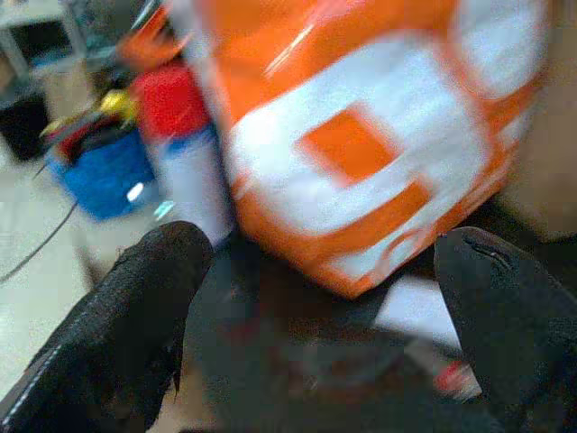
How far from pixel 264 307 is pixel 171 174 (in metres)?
0.16

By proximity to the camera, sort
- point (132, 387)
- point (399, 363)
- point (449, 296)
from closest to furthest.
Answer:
point (132, 387)
point (449, 296)
point (399, 363)

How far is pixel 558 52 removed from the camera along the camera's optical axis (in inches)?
12.79

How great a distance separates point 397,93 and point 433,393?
0.749 ft

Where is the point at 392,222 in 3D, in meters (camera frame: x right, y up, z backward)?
(0.091, -0.005, -0.327)

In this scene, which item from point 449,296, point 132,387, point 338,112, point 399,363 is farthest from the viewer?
point 399,363

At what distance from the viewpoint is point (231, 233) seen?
437mm

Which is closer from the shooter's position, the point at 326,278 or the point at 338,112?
the point at 338,112

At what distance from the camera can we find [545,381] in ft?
0.20

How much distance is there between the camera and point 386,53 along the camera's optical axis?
246 millimetres

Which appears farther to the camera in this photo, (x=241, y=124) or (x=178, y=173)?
(x=178, y=173)

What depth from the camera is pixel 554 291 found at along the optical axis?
0.07m

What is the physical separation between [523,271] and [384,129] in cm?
21.8

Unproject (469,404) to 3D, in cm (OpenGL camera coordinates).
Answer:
(13.4, -14.1, -27.3)

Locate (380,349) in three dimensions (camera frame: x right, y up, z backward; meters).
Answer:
(0.077, -0.114, -0.315)

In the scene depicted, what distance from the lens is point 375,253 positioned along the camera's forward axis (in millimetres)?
340

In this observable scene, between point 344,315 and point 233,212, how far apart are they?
0.562ft

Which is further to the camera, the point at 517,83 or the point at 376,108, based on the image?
the point at 517,83

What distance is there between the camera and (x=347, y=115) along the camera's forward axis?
261mm

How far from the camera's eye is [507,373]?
0.233 feet

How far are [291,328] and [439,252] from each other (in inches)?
10.40

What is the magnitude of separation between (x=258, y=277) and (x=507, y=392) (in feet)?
1.10

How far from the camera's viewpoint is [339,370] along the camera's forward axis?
30.6 cm
